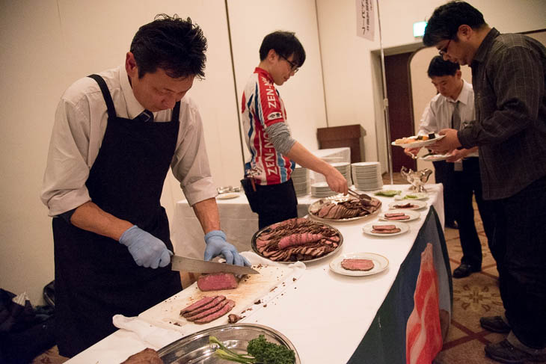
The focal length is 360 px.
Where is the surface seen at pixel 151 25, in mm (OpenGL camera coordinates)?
(-392, 507, -1161)

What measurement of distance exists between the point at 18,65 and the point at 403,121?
687 cm

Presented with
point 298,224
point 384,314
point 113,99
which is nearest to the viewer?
point 384,314

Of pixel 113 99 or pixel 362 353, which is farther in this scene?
pixel 113 99

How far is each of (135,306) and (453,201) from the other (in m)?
2.77

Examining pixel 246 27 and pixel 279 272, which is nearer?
pixel 279 272

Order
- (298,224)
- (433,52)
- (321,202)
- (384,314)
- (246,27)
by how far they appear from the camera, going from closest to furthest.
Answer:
(384,314) < (298,224) < (321,202) < (246,27) < (433,52)

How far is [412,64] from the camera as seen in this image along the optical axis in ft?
21.4

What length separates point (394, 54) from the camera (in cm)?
740

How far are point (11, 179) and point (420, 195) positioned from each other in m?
2.80

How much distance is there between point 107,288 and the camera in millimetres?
1382

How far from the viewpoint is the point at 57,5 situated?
2814mm

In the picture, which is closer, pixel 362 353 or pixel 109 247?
pixel 362 353

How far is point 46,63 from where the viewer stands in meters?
2.75

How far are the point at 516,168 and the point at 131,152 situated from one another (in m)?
1.78

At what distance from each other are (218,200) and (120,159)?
1545mm

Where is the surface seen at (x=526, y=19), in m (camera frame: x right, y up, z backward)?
(4.18, 2.69, -5.94)

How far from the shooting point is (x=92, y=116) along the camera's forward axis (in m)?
1.23

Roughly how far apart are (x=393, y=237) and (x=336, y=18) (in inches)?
264

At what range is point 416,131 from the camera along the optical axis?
22.4 feet

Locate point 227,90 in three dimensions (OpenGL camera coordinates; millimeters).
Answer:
(-593, 1186, -4641)

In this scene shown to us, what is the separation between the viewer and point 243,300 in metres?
1.16

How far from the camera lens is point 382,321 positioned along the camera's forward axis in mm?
1079
